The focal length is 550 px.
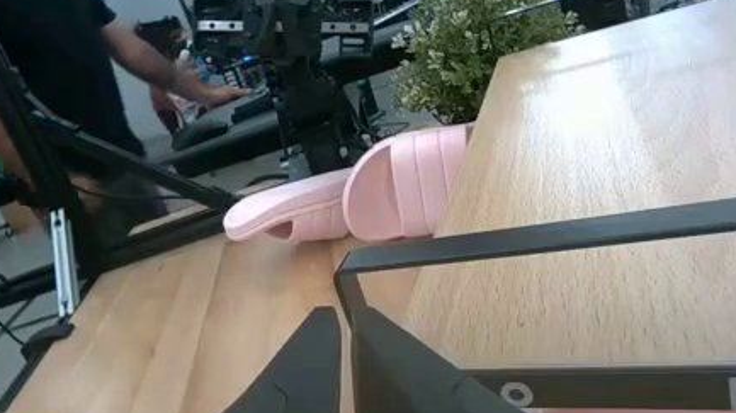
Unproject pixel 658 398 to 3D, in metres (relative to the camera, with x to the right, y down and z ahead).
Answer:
(0.060, 0.040, 0.121)

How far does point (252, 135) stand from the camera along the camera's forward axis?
3.539 feet

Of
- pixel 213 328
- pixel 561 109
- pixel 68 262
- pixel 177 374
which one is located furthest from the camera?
pixel 68 262

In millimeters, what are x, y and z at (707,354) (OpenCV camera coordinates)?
(69, 30, 120)

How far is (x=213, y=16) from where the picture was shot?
555mm

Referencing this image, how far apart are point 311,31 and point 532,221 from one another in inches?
16.31

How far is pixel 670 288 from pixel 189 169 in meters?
1.06

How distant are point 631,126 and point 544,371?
0.544 ft

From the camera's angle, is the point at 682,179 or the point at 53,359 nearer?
the point at 682,179

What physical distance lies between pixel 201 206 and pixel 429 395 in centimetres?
80.3

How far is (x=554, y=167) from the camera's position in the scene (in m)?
0.24

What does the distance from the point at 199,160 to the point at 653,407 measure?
1058 mm

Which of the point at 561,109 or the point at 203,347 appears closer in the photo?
the point at 561,109

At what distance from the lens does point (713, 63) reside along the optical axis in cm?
30.1

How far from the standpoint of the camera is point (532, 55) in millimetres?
453

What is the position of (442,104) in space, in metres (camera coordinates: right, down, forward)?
(0.070, -0.098, 0.556)

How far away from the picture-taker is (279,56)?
56.9 cm

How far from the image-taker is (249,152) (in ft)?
3.59

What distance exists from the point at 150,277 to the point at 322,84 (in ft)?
1.08

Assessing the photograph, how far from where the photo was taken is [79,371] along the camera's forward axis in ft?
1.66

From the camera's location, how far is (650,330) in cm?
13.0

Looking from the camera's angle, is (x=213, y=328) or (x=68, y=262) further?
(x=68, y=262)

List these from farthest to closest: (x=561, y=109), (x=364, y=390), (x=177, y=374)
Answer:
(x=177, y=374) → (x=561, y=109) → (x=364, y=390)
